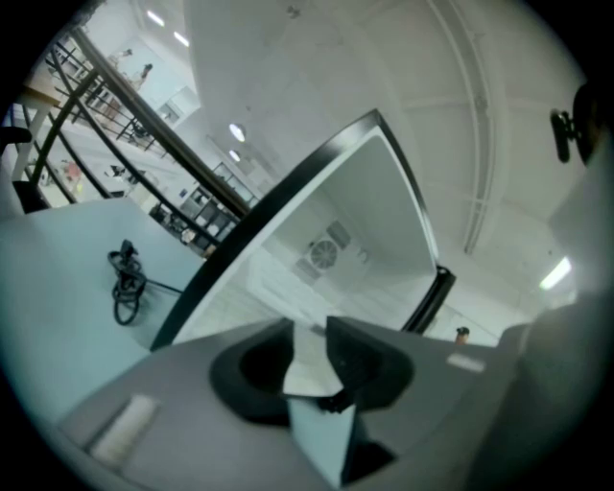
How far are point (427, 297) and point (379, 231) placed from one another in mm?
206

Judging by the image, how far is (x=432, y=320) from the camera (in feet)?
0.864

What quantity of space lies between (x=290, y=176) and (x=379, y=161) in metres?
0.150

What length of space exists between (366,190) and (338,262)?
0.725 feet

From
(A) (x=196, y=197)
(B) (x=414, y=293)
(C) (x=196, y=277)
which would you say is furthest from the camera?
(A) (x=196, y=197)

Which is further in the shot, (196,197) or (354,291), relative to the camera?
(196,197)

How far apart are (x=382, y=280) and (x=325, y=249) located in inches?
7.66

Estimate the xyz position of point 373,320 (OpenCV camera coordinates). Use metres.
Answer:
(0.169, 0.193, 0.330)

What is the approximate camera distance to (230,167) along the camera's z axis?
155.63 inches

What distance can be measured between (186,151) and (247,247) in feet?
2.004

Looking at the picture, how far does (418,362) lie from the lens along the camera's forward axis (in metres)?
0.033

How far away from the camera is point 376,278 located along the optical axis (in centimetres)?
41.1

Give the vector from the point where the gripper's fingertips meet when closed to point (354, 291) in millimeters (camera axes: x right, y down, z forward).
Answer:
(139, 91, 328)

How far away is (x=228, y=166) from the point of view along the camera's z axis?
12.850 feet

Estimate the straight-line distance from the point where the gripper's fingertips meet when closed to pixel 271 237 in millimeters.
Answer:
249

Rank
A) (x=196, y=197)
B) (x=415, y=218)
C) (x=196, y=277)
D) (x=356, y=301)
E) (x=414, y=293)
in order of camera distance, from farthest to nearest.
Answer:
(x=196, y=197) → (x=356, y=301) → (x=414, y=293) → (x=415, y=218) → (x=196, y=277)

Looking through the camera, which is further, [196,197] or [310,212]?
[196,197]

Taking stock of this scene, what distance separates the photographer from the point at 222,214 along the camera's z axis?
4166mm

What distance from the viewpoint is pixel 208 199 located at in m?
3.928

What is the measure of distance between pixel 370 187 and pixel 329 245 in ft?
0.623

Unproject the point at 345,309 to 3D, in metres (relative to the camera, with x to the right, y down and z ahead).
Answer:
(0.115, 0.194, 0.415)

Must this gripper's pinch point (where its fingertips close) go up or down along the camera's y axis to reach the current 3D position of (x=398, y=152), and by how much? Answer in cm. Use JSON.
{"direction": "up", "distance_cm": 19.0}

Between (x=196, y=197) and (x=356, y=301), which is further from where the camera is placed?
(x=196, y=197)

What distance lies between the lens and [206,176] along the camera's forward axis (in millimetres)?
473

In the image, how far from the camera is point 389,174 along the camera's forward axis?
194 millimetres

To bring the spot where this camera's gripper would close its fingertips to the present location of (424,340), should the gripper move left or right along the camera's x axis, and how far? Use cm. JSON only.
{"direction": "right", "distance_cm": 4.2}

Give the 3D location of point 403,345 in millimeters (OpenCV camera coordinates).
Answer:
(39, 41, 46)
